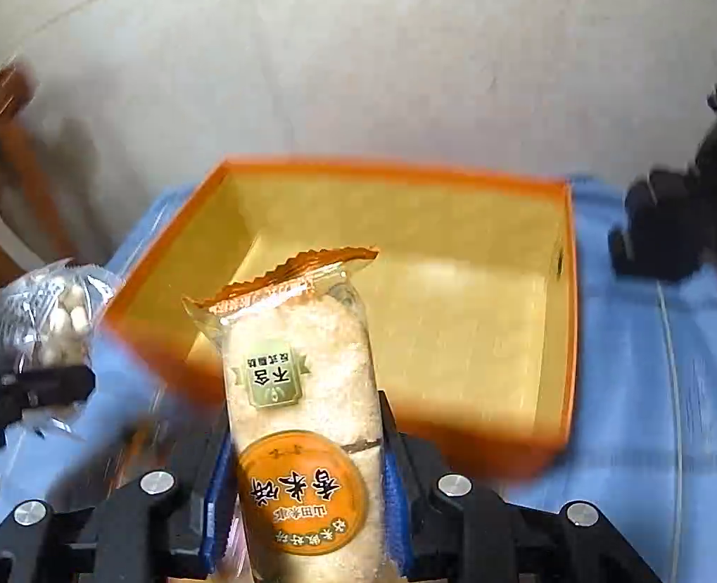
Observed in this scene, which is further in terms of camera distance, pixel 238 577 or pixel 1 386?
pixel 238 577

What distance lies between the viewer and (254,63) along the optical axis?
419mm

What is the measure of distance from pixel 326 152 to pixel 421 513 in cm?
46.9

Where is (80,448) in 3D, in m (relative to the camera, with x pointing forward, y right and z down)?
(0.345, -0.268, 0.156)

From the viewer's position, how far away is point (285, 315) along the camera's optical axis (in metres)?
0.10

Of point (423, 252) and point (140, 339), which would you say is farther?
point (423, 252)

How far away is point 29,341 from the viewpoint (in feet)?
0.52

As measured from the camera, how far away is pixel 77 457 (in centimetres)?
33.8

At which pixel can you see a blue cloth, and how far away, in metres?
(651, 377), 0.313 metres

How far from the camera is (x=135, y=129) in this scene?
527 millimetres

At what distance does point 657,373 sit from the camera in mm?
313

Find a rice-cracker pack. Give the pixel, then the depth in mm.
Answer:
(307, 412), 92 mm

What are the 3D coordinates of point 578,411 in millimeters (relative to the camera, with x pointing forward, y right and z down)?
(310, 178, 95)

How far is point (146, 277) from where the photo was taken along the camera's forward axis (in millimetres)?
342

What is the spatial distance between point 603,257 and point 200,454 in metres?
0.44

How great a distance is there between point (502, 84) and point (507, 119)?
0.04m

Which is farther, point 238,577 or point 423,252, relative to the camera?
point 423,252

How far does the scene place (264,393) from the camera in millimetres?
92

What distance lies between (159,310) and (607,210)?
470 mm
